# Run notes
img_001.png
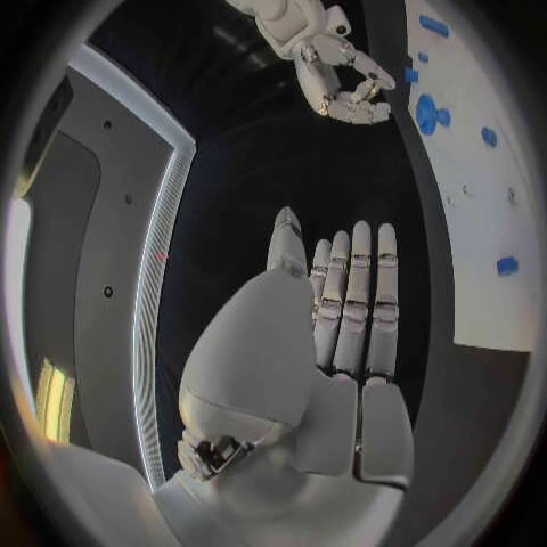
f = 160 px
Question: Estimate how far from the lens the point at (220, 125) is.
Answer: The point at (220, 125) appears at a camera distance of 120.1 cm.

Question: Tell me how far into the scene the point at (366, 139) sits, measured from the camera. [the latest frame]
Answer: Looking through the camera, the point at (366, 139) is about 60.1 cm away.

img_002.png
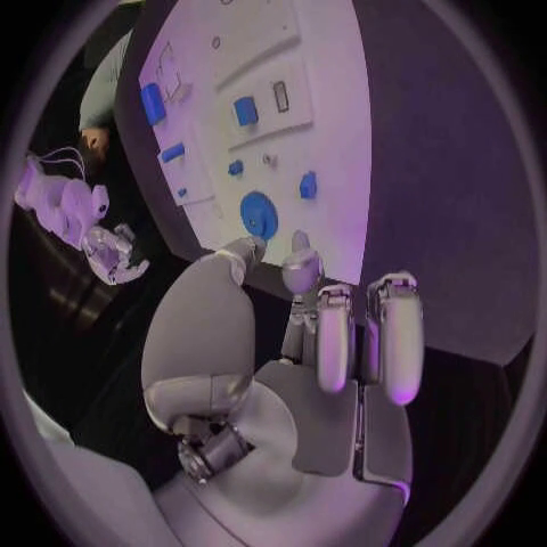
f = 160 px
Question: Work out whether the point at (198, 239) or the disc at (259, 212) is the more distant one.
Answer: Of the two, the point at (198, 239) and the disc at (259, 212), the farther is the point at (198, 239).

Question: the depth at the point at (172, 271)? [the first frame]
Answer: The range from the camera to the point at (172, 271) is 107.7 cm.

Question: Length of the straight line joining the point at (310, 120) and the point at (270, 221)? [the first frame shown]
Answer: The 3D distance between the point at (310, 120) and the point at (270, 221) comes to 62.0 cm.

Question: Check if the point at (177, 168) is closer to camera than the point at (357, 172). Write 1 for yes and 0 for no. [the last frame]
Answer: 0

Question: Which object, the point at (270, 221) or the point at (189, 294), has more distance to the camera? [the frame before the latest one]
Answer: Measured from the camera, the farther of the point at (270, 221) and the point at (189, 294) is the point at (189, 294).

